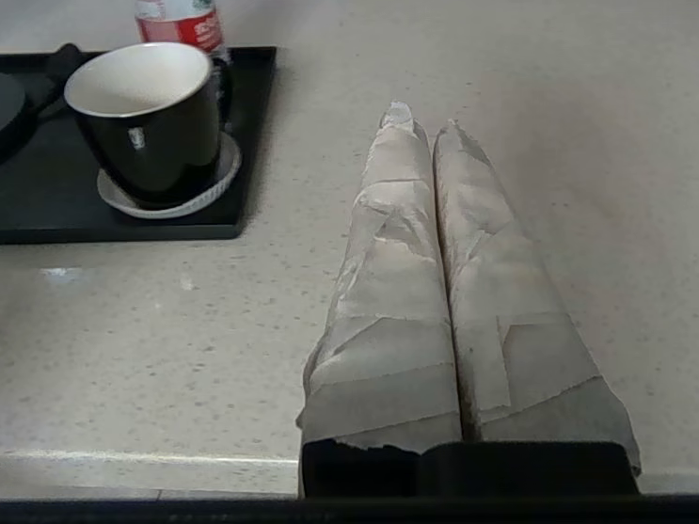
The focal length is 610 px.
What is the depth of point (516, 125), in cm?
49.8
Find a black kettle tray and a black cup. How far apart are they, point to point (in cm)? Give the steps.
Black kettle tray: at (25, 202), depth ≈ 43.7 cm
Black cup: at (138, 89), depth ≈ 42.1 cm
Gap in the image plane ≈ 11.9 cm
Depth gap = 43.7 - 42.1 = 1.6 cm
Total distance = √(gap in the image plane² + depth gap²) = √(11.9² + 1.6²) = 12.0 cm
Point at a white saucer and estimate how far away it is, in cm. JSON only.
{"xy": [118, 200], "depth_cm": 42.5}
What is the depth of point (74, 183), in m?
0.45
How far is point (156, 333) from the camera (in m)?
0.36
